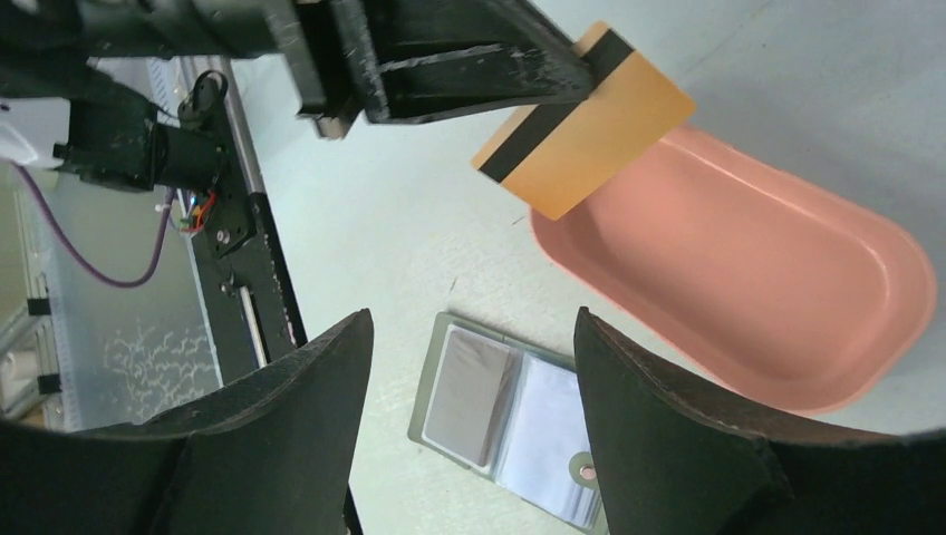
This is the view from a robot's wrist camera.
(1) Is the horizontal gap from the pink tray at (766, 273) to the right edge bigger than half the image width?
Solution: no
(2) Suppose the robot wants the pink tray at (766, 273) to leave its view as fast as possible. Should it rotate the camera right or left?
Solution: left
